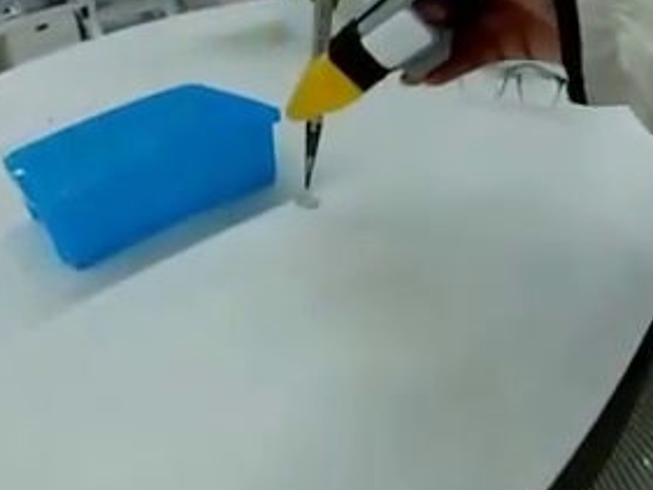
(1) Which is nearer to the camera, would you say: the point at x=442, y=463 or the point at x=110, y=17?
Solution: point at x=442, y=463
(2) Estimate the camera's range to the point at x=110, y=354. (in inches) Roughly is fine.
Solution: 8
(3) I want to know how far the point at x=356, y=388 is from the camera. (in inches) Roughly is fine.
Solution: 8
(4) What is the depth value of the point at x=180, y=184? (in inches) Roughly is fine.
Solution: 11
